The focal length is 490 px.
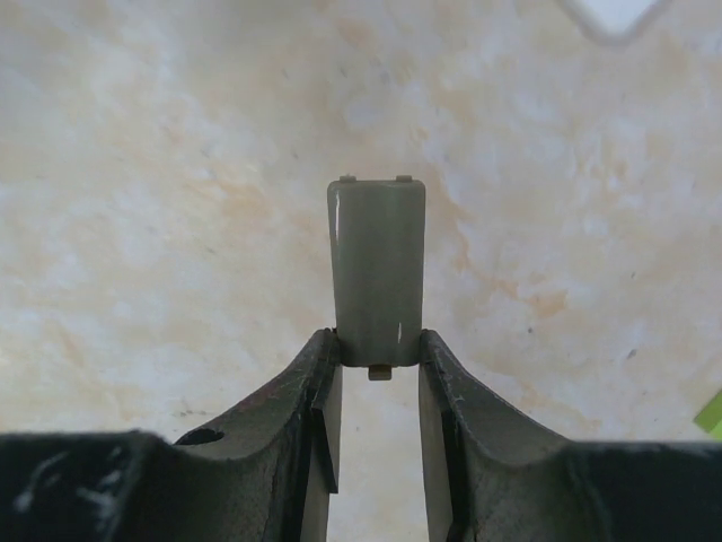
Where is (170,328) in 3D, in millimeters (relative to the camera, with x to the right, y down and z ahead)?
(-93, 28, 246)

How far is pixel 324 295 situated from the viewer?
0.244m

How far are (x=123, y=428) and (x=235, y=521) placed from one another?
0.236 m

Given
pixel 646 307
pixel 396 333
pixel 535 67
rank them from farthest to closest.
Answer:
pixel 646 307
pixel 535 67
pixel 396 333

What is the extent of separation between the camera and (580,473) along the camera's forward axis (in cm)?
3.1

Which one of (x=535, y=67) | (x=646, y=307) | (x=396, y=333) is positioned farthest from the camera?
(x=646, y=307)

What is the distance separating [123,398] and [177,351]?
3.8 cm

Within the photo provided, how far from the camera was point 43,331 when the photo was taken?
0.802 feet

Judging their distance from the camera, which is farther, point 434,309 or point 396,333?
point 434,309

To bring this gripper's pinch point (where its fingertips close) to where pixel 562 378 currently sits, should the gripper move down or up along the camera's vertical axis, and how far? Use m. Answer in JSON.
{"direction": "down", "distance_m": 0.037}

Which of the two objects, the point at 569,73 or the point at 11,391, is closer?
the point at 569,73

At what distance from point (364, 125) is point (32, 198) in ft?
0.511

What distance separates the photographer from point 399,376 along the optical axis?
25.4 cm

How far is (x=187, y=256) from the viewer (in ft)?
0.781

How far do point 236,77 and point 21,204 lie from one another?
11.4 cm

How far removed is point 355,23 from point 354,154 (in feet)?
0.187

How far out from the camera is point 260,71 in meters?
0.221

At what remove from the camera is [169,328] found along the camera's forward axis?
0.805 ft

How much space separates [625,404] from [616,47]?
186 millimetres

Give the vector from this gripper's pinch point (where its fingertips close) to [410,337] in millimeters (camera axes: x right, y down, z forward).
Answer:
(8, -3, -14)

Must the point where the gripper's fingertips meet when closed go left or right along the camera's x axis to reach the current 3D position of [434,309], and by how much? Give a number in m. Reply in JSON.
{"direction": "right", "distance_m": 0.032}

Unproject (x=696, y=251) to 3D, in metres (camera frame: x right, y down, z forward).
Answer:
(0.176, -0.010, 0.243)

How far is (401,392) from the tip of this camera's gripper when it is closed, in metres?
0.116

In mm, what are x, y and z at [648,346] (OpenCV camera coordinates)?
(156, 41, 254)

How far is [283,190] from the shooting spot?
0.233 metres

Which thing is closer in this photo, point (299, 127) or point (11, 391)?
point (299, 127)

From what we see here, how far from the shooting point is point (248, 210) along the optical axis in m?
0.234
